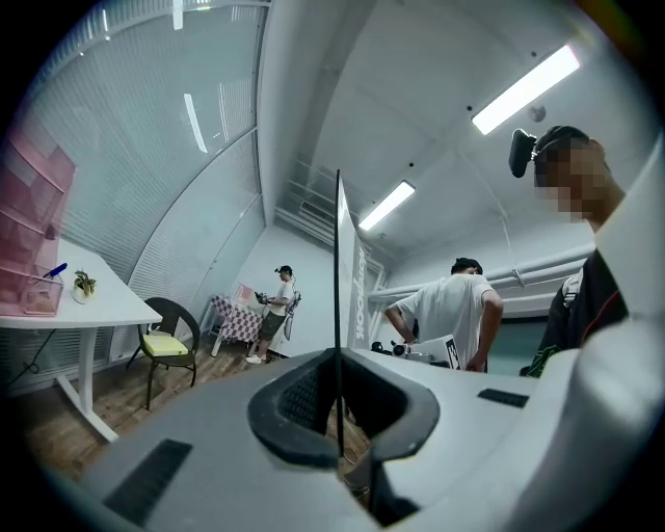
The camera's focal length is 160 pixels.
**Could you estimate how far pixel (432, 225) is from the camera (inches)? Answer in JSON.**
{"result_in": 101.1}

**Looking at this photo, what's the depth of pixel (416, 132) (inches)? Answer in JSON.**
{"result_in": 56.1}

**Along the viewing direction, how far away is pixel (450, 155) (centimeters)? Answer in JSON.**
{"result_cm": 144.1}

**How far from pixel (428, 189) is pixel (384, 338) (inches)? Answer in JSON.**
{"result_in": 112.2}

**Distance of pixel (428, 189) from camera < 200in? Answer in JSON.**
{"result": true}

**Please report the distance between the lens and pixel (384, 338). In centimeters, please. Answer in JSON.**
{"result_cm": 300.1}

